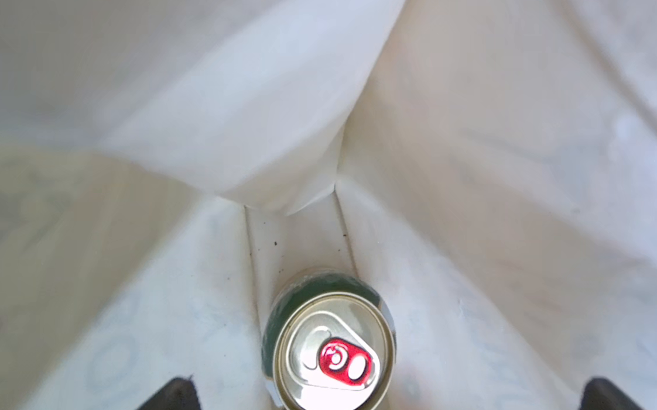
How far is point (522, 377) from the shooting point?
0.176 metres

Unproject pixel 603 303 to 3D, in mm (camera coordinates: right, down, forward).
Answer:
(64, 21, 83)

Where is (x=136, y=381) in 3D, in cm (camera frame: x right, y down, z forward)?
(-8.3, 7.2, 19.5)

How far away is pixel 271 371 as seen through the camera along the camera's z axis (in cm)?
18.0

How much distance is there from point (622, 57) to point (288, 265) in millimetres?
265

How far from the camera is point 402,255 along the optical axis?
0.774 feet

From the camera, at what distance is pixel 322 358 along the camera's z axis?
0.589ft

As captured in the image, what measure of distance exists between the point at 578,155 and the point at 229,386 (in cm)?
24.2

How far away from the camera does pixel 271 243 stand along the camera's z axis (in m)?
0.295

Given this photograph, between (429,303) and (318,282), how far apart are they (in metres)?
0.075

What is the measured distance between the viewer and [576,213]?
0.071m

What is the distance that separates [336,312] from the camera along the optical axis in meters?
0.184

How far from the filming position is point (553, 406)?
0.163m

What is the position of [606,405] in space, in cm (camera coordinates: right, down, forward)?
(5.9, 4.0, 7.7)

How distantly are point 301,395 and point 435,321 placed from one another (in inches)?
3.43

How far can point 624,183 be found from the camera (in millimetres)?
57

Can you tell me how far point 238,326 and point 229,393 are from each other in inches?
1.41
